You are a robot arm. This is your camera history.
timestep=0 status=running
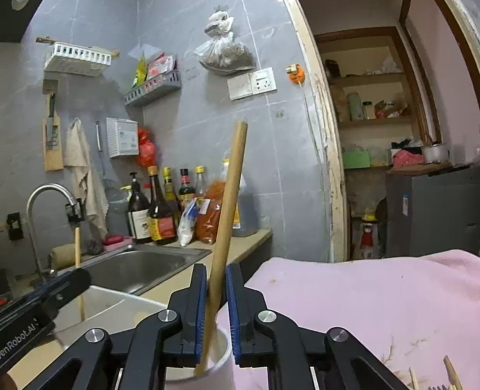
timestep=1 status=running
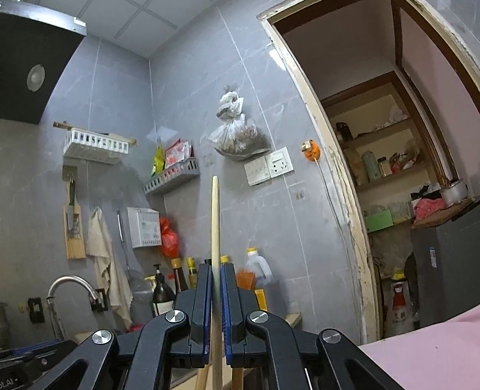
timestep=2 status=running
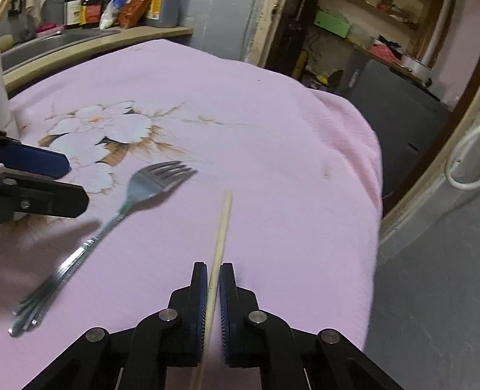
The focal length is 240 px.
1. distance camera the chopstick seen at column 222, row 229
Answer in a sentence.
The estimated depth of the chopstick seen at column 222, row 229 from the camera is 0.152m.
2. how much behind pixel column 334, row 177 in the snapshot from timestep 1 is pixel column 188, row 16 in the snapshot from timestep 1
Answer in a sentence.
The front-to-back separation from pixel column 334, row 177 in the snapshot from timestep 1 back to pixel column 188, row 16 in the snapshot from timestep 1 is 0.409m.
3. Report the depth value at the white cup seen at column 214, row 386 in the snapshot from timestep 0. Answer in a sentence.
From the lens, the white cup seen at column 214, row 386 in the snapshot from timestep 0 is about 0.080m away.
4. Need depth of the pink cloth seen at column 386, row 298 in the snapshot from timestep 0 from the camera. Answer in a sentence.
The distance between the lens and the pink cloth seen at column 386, row 298 in the snapshot from timestep 0 is 0.276m.
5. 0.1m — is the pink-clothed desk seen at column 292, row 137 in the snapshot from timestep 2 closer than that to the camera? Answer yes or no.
no
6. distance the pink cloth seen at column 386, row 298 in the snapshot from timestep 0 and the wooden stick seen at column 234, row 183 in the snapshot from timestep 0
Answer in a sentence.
The straight-line distance between the pink cloth seen at column 386, row 298 in the snapshot from timestep 0 and the wooden stick seen at column 234, row 183 in the snapshot from timestep 0 is 0.309m.
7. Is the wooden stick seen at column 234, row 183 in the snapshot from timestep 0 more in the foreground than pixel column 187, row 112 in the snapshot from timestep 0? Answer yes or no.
yes
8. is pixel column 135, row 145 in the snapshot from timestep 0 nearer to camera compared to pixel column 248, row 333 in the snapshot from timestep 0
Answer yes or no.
no
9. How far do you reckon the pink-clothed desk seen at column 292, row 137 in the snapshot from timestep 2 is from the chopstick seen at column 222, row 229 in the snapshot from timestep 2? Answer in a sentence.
The straight-line distance between the pink-clothed desk seen at column 292, row 137 in the snapshot from timestep 2 and the chopstick seen at column 222, row 229 in the snapshot from timestep 2 is 0.148m.
